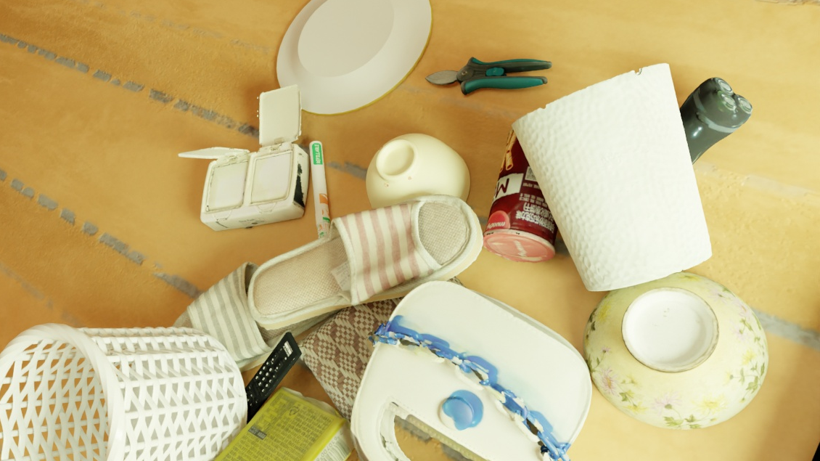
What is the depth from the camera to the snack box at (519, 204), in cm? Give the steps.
Edge pixels: (514, 134), (486, 249)
True size across the view ≈ 11.7 cm
Apparent size = sqrt((514 - 486)^2 + (249 - 134)^2) = 118 px
Focal length ≈ 670 px
Depth = focal length * true size / apparent size = 670 * 11.7 / 118 = 66.4 cm
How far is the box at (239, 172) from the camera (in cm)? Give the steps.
Edge pixels: (263, 92), (287, 220)
True size across the view ≈ 16.4 cm
Apparent size = sqrt((287 - 263)^2 + (220 - 92)^2) = 130 px
Depth = focal length * true size / apparent size = 670 * 16.4 / 130 = 84.5 cm
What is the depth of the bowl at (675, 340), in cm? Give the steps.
Edge pixels: (583, 350), (768, 350)
True size across the view ≈ 15.6 cm
Apparent size = 768 - 583 = 185 px
Depth = focal length * true size / apparent size = 670 * 15.6 / 185 = 56.5 cm
